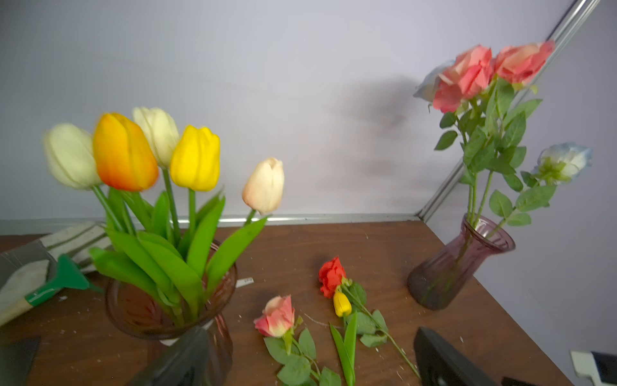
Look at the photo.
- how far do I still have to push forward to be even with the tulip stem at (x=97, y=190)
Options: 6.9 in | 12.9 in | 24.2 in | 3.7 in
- 3.7 in
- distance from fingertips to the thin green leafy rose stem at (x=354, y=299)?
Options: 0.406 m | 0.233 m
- 0.406 m
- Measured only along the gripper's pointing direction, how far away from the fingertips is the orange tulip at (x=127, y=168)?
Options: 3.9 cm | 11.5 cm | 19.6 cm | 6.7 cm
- 6.7 cm
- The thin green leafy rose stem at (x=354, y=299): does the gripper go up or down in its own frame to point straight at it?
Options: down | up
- down
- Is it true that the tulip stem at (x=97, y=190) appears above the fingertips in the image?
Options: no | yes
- yes
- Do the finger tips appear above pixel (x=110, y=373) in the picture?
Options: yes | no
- yes
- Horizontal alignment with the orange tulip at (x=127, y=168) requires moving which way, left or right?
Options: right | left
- left
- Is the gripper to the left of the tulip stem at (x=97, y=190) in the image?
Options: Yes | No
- No
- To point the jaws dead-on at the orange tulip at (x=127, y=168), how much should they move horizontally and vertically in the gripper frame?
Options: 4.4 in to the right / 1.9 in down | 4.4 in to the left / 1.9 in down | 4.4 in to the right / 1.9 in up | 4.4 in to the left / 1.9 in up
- 4.4 in to the left / 1.9 in up
